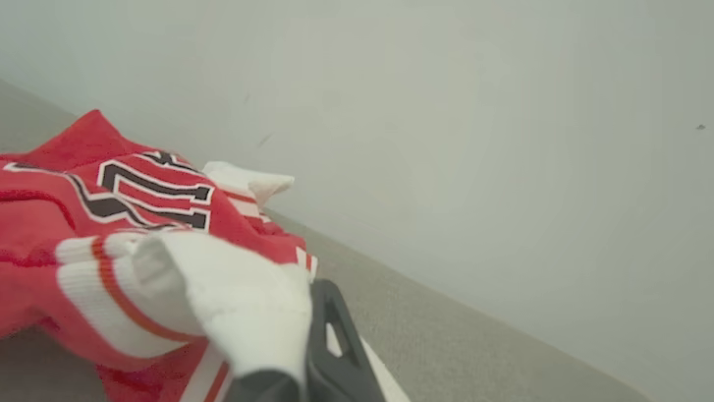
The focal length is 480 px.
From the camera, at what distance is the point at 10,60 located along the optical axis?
604mm

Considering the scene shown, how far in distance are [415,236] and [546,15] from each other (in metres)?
0.250

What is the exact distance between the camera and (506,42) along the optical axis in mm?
501

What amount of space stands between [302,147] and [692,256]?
435mm

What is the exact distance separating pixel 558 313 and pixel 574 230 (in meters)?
0.101

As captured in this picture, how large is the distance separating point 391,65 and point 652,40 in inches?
9.39

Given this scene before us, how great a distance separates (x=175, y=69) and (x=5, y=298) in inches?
18.66

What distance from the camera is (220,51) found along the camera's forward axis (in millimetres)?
556

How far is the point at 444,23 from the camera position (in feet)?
1.663

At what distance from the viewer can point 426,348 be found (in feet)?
1.048

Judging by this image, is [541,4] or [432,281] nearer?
[541,4]

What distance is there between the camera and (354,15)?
52.1cm

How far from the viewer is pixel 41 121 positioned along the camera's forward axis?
0.367 meters

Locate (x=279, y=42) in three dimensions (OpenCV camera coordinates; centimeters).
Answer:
(-8.4, -16.7, 54.2)

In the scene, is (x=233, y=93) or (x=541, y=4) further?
(x=233, y=93)

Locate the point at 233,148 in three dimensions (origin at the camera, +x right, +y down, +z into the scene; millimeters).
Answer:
(-148, -62, 584)

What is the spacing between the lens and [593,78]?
49.4 centimetres

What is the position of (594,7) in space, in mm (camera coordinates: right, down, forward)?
(215, -173, 479)

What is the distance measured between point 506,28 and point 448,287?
280mm

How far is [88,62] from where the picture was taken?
0.587 meters
